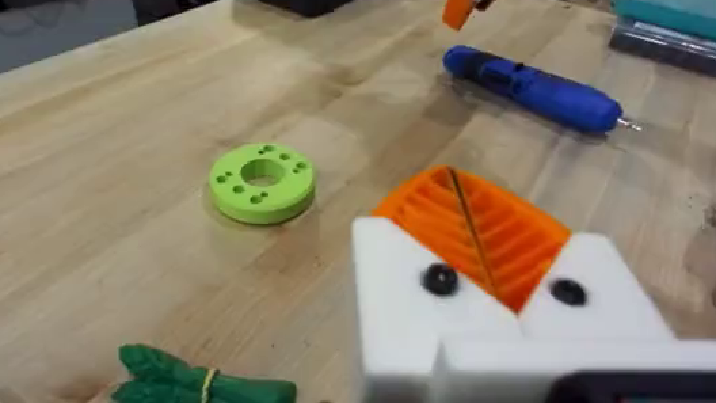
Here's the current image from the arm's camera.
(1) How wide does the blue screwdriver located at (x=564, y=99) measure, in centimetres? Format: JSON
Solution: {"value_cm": 4.3}
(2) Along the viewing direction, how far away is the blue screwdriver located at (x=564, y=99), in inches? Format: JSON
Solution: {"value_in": 20.7}
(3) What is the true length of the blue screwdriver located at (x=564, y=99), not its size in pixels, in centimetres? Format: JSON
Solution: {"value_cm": 23.3}
